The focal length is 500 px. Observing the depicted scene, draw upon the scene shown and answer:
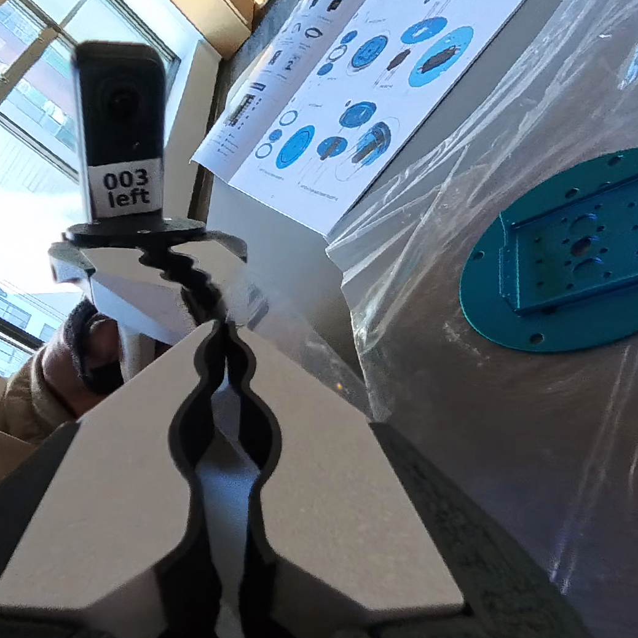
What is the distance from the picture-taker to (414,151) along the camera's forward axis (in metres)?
0.297

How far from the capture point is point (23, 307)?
2.059 metres

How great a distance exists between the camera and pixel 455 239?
234mm

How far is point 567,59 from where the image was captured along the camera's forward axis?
0.238m
